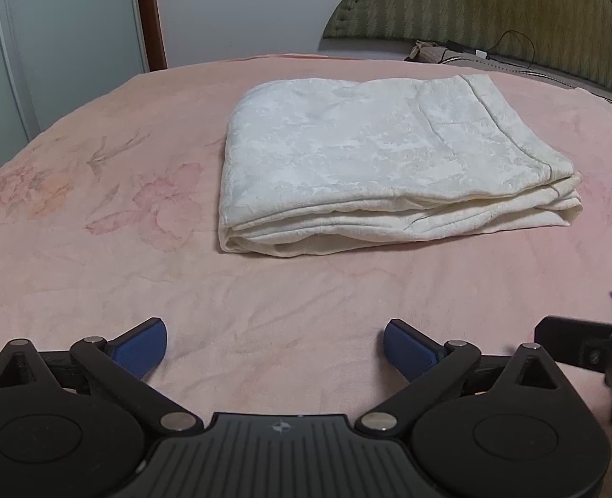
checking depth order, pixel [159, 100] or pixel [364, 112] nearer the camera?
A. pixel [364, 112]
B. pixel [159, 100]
A.

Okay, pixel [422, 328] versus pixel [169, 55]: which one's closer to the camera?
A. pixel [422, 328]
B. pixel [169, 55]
A.

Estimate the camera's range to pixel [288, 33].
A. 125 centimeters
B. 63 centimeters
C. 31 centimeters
A.

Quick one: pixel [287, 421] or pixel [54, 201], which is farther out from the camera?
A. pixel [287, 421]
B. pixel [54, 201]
B.

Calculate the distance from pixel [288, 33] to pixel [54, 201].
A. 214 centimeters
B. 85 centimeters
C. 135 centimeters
C.

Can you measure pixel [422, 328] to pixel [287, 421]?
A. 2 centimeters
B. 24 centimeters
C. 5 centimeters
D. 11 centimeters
D.

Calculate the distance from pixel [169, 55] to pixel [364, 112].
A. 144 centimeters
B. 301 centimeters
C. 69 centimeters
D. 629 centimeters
A.

